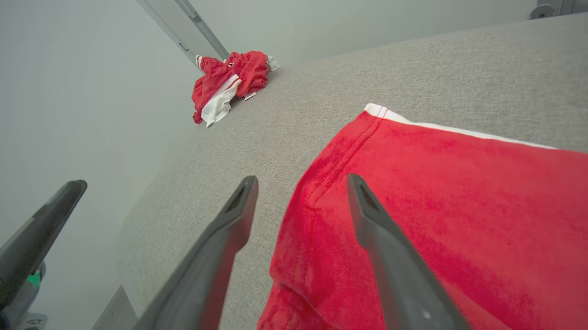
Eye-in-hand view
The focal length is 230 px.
Operator: what depth is the spot at pixel (x=213, y=24) at
Use centimeters. Return JSON.
Robot: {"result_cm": 86.9}
Operator: Am I right that the spot at pixel (x=163, y=93) is closer to the camera than the spot at pixel (x=148, y=273), or not? Return JSON.
Robot: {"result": false}
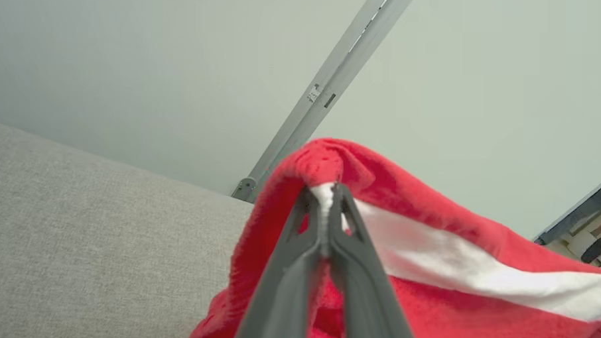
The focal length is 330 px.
Operator: what depth is the spot at pixel (x=519, y=158) at
Use centimeters. Return JSON.
Robot: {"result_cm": 92.8}
Operator: Am I right that the spot at pixel (x=155, y=331) is closer to the camera than the spot at pixel (x=431, y=114), or not? Return JSON.
Robot: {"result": true}
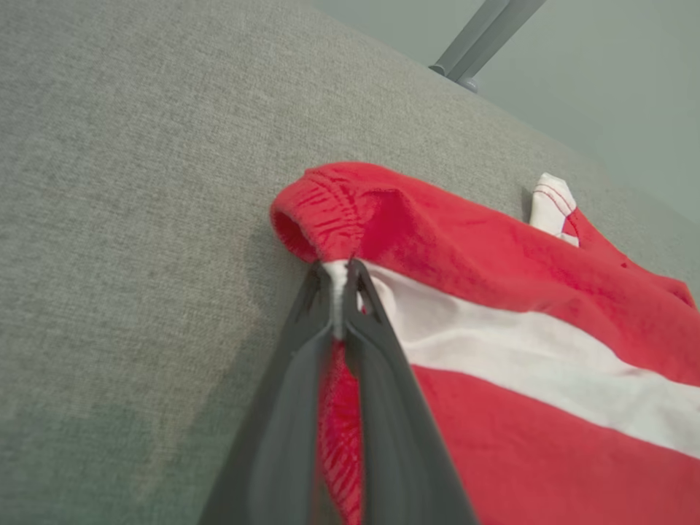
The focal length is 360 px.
Operator: what depth is the spot at pixel (x=294, y=98) at
Use centimeters. Return JSON.
Robot: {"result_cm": 17.6}
Operator: Am I right that the spot at pixel (x=642, y=364) is closer to the camera than the spot at pixel (x=574, y=70), or not? Return JSON.
Robot: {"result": true}
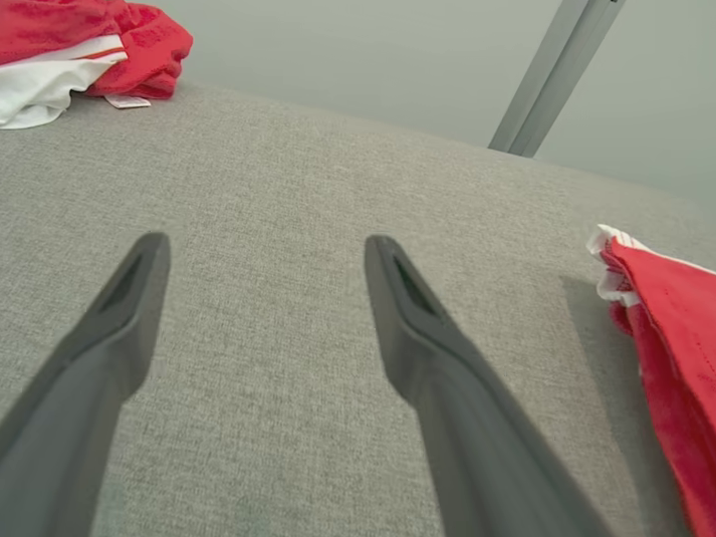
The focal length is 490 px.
Operator: what depth is the spot at pixel (x=484, y=12) at
Use centimeters. Return JSON.
Robot: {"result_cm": 64.3}
Operator: Am I right that the spot at pixel (x=322, y=310) is closer to the camera than the spot at pixel (x=115, y=375), or not? Return JSON.
Robot: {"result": false}
